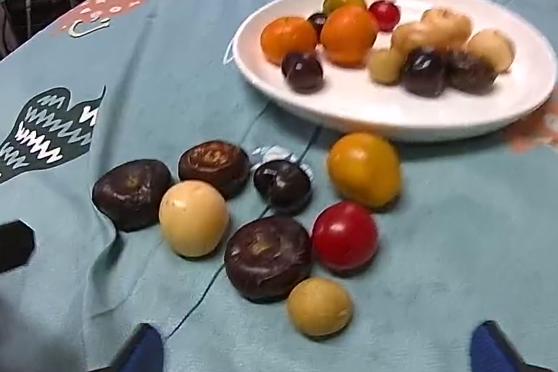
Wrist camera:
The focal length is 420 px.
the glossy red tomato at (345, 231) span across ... 31 millimetres
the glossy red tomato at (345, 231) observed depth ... 188 millimetres
